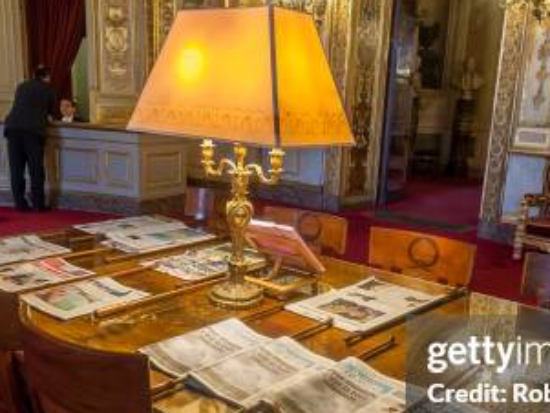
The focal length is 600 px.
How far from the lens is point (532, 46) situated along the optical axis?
5.29m

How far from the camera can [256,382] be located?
128 centimetres

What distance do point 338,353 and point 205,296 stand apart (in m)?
0.55

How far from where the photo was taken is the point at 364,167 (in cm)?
705

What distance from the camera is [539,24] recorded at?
523 centimetres

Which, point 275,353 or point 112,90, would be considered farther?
point 112,90

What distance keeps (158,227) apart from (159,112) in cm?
104

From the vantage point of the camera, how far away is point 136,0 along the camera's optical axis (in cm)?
770

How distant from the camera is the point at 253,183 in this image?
7527 millimetres

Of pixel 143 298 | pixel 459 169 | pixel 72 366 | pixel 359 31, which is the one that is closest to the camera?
pixel 72 366

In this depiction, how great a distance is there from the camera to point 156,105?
1739 mm

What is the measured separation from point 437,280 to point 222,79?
1.16 metres

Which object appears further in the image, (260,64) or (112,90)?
(112,90)

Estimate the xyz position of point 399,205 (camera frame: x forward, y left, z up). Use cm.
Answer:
(742, -155, 0)

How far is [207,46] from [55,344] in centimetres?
89

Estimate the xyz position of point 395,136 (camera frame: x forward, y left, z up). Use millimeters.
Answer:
(7687, -1548, 887)

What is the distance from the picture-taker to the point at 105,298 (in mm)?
1767

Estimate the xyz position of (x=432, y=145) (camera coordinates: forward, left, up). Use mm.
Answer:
(10676, -2808, 1076)

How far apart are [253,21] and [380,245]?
1147 mm

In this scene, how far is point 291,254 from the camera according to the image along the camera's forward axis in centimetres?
204

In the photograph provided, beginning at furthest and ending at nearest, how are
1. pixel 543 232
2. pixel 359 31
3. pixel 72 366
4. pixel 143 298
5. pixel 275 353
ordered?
pixel 359 31, pixel 543 232, pixel 143 298, pixel 275 353, pixel 72 366

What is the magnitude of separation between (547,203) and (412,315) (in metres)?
3.88

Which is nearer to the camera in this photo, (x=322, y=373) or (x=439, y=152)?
(x=322, y=373)
